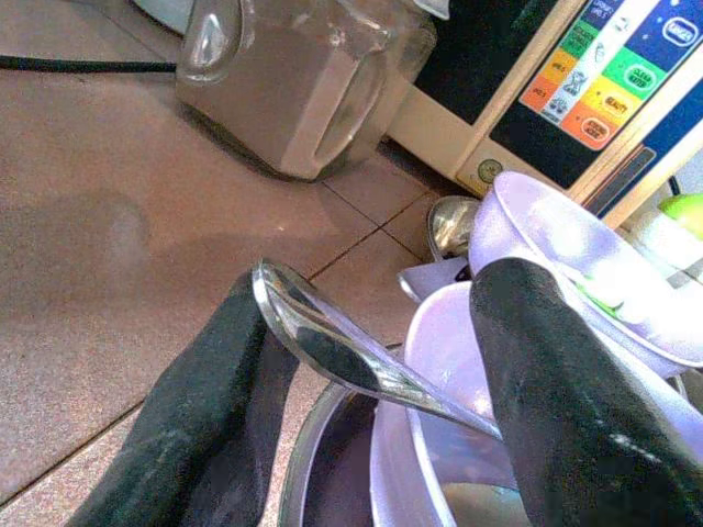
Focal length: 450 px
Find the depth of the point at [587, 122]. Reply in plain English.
About 29.5cm from the camera.

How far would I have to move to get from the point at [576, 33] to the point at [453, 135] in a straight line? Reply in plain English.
Approximately 9.9cm.

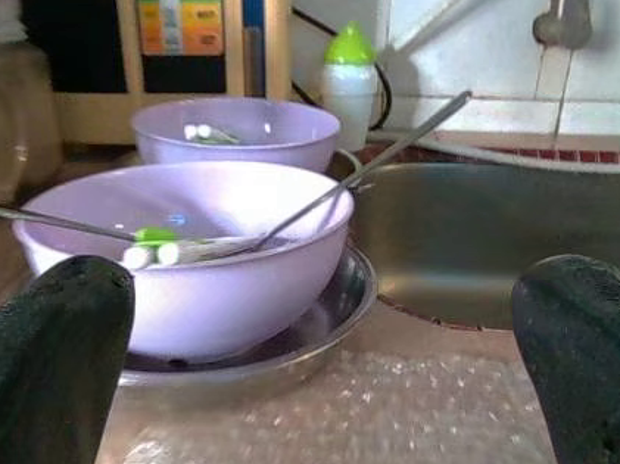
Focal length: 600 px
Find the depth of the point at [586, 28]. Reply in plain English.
About 54.6cm from the camera.

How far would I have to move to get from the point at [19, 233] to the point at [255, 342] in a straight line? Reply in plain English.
Approximately 10.2cm.

